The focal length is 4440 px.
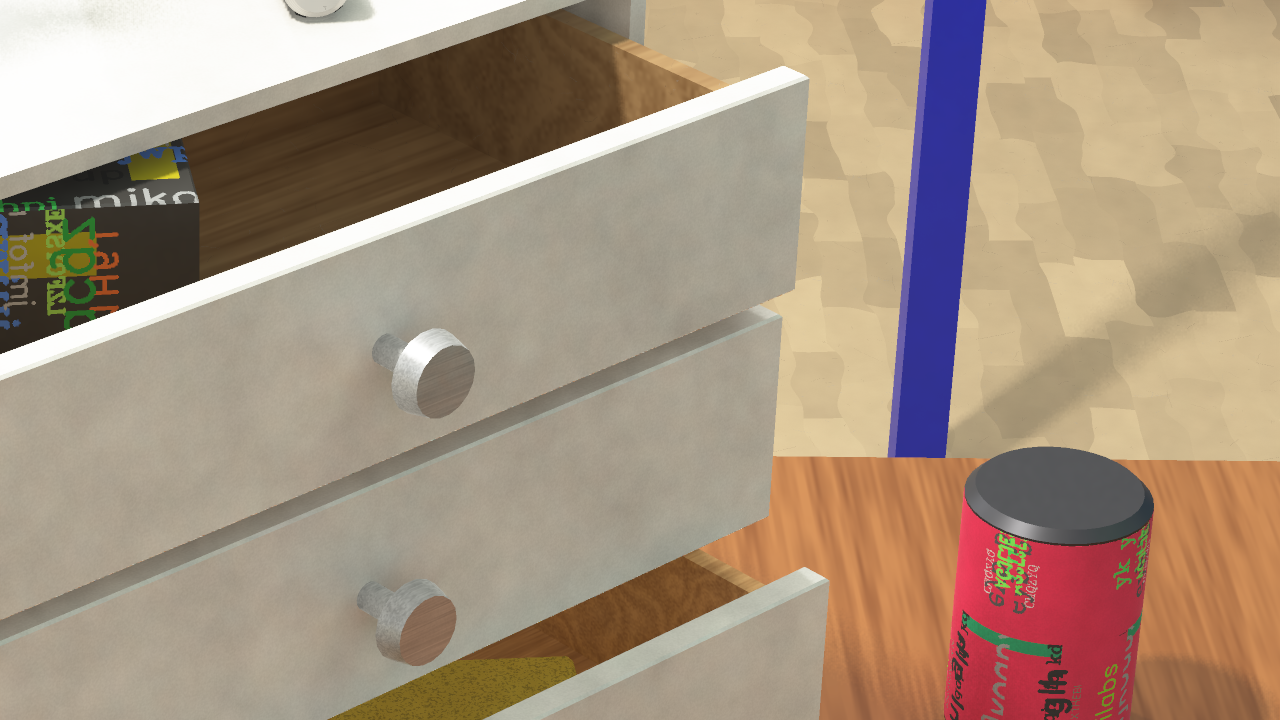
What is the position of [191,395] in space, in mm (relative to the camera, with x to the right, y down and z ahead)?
(-132, 10, 1303)

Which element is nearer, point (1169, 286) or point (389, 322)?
point (389, 322)

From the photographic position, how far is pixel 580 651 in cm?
161.9

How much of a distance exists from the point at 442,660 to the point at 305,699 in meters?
0.059

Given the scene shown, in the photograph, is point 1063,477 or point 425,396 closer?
point 425,396

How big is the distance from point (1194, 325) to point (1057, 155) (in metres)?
0.324

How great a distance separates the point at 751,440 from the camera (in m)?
1.514

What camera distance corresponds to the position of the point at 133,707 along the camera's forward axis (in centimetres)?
134.1

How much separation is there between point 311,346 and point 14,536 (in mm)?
114

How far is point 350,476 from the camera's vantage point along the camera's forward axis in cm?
138.8

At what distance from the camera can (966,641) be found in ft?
5.710

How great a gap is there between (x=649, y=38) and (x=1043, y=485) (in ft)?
7.585

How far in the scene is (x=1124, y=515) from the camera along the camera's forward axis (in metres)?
1.711

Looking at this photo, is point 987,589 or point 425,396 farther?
point 987,589

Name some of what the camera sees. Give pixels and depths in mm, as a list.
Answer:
- can (1048,588): 1706 mm

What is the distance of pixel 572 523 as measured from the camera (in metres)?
1.460

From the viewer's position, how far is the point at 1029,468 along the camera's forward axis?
1.740 m

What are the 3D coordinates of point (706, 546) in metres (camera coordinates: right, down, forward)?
(0.028, 0.080, 1.894)
